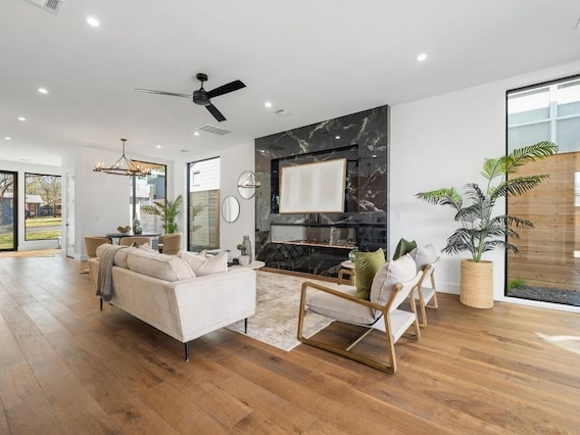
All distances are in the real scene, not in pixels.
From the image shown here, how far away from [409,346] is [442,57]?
3206 mm

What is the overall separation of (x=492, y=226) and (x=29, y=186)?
41.3 ft

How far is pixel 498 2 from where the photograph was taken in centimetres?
247

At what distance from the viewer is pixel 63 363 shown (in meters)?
2.23

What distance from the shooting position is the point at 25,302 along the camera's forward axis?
3.71m

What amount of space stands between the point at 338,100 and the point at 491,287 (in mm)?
3423

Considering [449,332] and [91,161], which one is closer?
[449,332]

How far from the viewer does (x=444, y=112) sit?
434 centimetres

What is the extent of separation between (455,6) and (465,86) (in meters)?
1.91

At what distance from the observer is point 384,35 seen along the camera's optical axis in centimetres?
287

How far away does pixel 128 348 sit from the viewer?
8.19 ft

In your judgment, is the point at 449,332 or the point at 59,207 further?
the point at 59,207

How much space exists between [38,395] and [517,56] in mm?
5503

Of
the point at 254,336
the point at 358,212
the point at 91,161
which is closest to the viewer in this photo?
the point at 254,336

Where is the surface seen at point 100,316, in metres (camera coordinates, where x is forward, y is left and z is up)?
(3.27, 2.24, -1.17)

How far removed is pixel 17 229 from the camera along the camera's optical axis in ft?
29.3

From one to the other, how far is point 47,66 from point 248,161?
13.7 ft

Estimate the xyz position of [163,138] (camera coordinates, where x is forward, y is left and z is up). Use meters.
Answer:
(6.48, 2.94, 1.85)

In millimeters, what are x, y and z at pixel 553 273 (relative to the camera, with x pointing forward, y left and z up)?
(3731, -3451, -728)

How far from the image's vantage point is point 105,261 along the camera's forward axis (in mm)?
3106

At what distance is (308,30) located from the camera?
2.78 metres

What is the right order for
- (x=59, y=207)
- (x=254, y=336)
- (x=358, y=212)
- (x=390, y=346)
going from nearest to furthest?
(x=390, y=346), (x=254, y=336), (x=358, y=212), (x=59, y=207)
